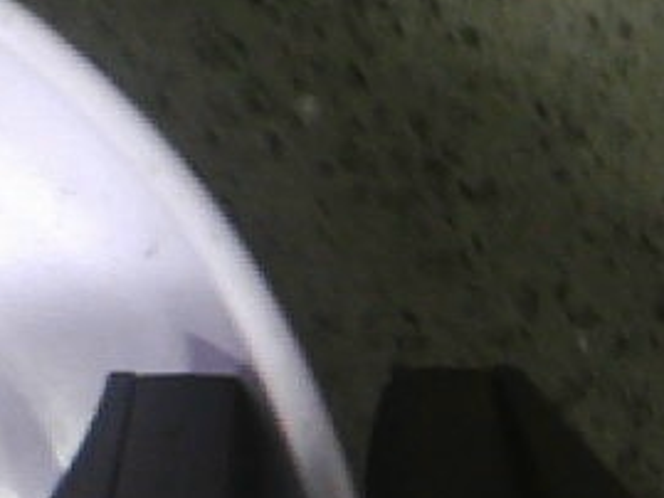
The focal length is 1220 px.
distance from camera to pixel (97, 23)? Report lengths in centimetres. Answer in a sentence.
Its depth is about 14.2 centimetres.
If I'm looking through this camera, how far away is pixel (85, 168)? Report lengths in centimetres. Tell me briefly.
Maybe 13.1 centimetres.
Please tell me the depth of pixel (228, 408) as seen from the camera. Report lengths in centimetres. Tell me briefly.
About 10.0 centimetres from the camera.
